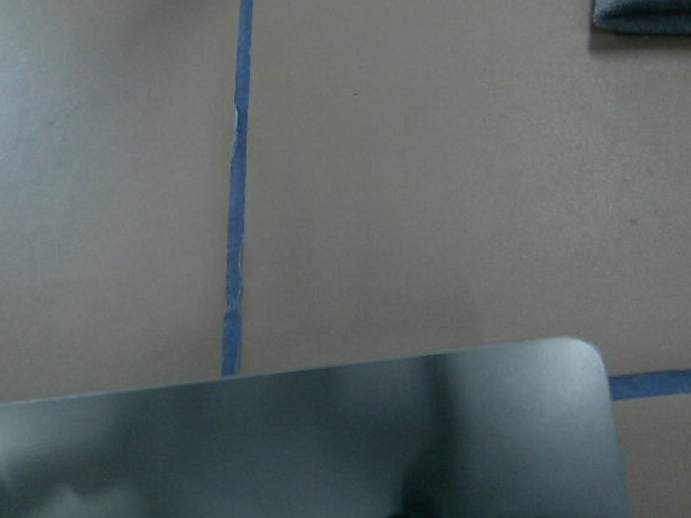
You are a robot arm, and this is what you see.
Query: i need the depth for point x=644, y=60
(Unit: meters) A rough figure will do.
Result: Estimated at 0.30 m.
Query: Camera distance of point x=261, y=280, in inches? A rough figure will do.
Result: Estimated at 12 in.
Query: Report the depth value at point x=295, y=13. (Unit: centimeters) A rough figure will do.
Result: 38 cm from the camera.
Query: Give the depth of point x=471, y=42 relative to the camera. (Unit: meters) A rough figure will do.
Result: Looks like 0.33 m.
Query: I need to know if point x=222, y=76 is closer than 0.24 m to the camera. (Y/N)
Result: N.
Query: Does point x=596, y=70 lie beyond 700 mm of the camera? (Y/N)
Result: N.
